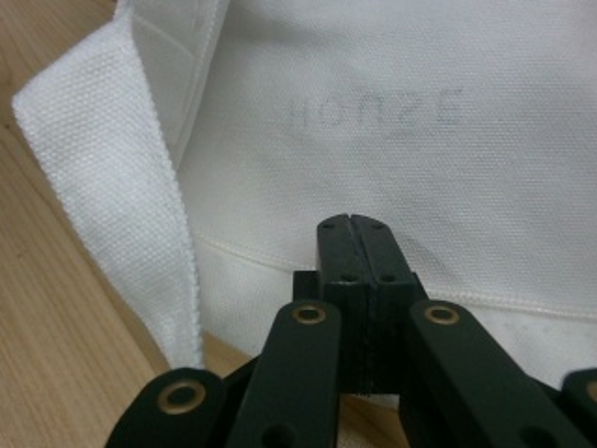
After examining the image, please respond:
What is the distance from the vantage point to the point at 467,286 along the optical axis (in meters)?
0.10

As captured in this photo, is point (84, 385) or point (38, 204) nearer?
point (84, 385)

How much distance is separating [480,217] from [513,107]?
0.094 feet

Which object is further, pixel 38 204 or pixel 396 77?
pixel 38 204

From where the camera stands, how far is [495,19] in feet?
0.33

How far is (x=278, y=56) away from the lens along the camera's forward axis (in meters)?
0.13

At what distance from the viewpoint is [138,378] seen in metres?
0.10

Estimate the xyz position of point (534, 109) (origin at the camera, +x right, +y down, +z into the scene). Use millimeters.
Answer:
(58, -28, 98)

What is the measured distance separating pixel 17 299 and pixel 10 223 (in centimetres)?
3.0

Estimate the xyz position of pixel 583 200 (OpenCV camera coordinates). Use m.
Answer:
(0.070, -0.006, 0.096)

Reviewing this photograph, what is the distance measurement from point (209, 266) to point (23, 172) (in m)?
0.08

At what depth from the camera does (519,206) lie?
0.10m

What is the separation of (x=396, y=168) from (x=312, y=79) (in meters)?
0.04

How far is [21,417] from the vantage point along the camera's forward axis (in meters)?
0.10

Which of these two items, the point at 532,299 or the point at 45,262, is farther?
the point at 45,262

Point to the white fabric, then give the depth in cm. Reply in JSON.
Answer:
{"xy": [480, 140], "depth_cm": 10.3}

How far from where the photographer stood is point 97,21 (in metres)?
0.20

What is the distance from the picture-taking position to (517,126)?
3.91 inches
